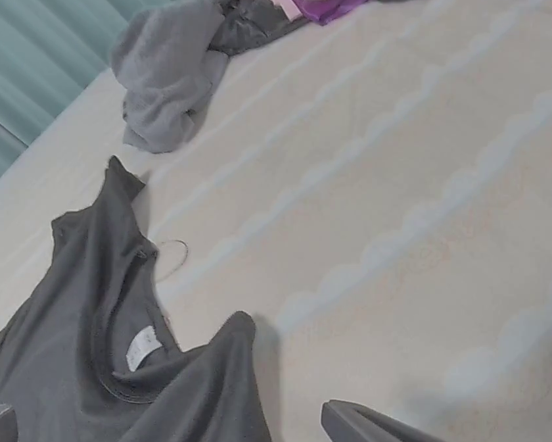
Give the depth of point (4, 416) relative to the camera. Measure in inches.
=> Roughly 2.4 inches.
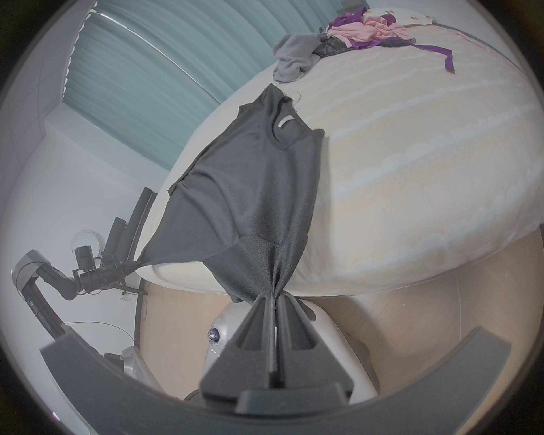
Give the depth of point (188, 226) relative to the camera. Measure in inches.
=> Roughly 11.3 inches.
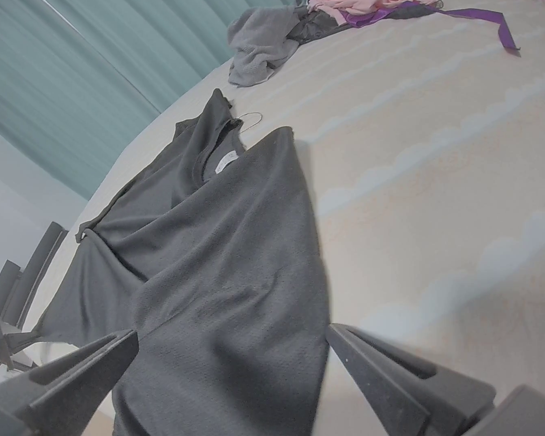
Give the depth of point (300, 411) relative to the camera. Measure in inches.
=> Roughly 2.7 inches.
